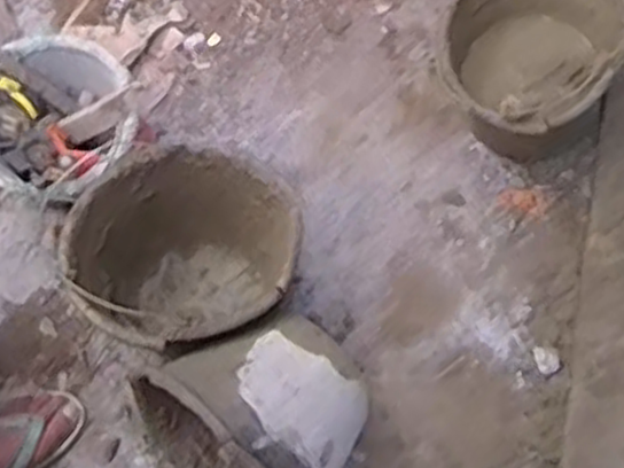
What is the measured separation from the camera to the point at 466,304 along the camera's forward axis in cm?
133.9

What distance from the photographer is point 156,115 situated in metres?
1.462

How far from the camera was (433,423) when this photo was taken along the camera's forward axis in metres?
1.274

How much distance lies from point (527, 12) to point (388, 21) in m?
0.276

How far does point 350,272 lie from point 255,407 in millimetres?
361

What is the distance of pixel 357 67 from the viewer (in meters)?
1.499

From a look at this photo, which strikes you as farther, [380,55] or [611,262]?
[380,55]

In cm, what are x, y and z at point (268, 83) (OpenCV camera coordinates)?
(-7.2, -25.4, 148.9)

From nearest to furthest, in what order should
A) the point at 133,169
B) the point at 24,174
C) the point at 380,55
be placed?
the point at 133,169
the point at 24,174
the point at 380,55

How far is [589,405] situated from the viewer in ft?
4.017

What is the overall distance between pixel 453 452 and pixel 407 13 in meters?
0.760

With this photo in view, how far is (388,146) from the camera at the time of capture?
1.430 metres

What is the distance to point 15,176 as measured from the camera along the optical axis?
4.249 ft

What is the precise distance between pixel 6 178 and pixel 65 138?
0.102 meters

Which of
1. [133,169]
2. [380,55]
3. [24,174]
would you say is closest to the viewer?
[133,169]

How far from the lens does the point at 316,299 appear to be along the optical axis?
4.423ft

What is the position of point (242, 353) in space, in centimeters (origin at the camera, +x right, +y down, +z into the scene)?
(-8.7, 15.0, 111.1)

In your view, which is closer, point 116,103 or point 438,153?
point 116,103

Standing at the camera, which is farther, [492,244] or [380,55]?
[380,55]

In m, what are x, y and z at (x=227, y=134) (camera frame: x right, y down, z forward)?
(-0.138, -0.162, 1.451)

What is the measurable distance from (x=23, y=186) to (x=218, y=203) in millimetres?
286

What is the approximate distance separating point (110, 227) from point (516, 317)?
1.983ft

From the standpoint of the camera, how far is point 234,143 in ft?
4.735
